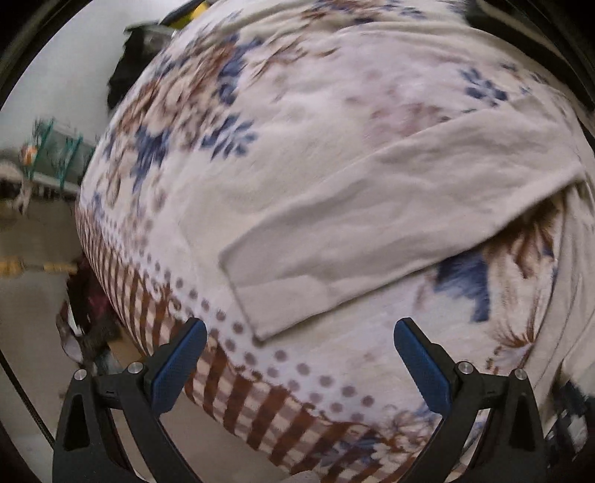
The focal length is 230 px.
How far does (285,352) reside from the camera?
15.9 cm

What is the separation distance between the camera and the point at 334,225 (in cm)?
15.8

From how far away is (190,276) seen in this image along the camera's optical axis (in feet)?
0.63

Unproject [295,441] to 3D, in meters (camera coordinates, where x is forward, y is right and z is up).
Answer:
(0.148, -0.003, -0.164)

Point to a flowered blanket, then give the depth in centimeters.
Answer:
(260,111), 19.4 centimeters

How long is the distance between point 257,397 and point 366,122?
251 millimetres

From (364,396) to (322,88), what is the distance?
0.27 meters

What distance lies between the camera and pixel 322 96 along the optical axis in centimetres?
17.9

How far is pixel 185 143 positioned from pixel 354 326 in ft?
0.82

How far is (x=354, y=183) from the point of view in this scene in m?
0.16

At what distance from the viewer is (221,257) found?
180 mm

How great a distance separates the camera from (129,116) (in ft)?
0.92

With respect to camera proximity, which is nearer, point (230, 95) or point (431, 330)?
point (431, 330)

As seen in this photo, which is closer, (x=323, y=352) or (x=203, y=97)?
(x=323, y=352)

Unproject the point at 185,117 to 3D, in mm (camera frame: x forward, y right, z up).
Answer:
(224, -142, 169)

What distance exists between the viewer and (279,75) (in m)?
0.20

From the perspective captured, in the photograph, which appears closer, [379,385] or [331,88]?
[379,385]

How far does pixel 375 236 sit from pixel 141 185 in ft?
0.89
